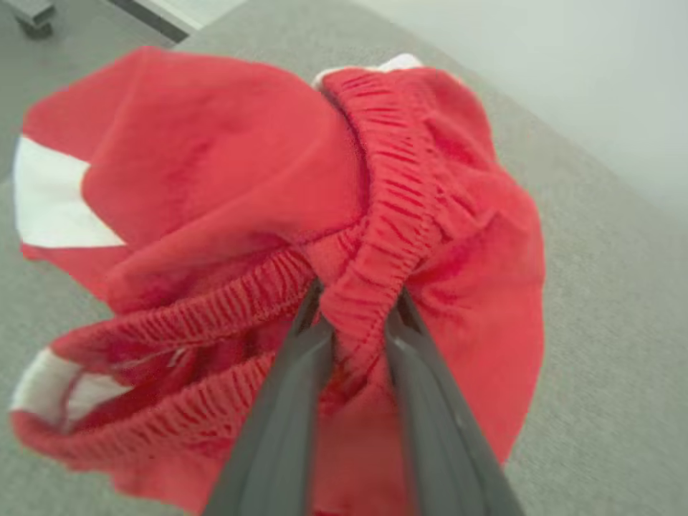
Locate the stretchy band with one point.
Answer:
(387, 165)

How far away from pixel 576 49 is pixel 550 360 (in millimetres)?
322

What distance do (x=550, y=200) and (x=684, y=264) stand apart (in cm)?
12.5

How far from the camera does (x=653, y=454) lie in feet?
0.551

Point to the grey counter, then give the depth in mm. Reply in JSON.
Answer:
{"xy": [638, 344], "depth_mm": 195}

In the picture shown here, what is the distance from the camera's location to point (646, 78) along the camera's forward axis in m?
0.323

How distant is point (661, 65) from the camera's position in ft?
1.017

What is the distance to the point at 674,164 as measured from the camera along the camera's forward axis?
0.367m

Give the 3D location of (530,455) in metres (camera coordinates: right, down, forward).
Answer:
(0.086, 0.091, 0.153)

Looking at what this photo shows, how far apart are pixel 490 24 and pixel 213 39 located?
0.274 metres

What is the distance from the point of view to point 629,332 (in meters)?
0.197

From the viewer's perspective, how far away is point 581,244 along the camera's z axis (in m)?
0.218

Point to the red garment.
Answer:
(229, 165)

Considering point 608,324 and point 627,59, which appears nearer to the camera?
point 608,324

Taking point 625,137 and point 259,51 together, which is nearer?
point 259,51

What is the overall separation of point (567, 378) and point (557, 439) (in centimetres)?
3.2

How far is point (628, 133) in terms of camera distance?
1.199 ft

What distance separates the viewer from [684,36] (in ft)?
0.943

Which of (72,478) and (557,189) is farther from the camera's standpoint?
(557,189)

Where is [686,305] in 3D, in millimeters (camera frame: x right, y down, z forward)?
(234, 32, 224)
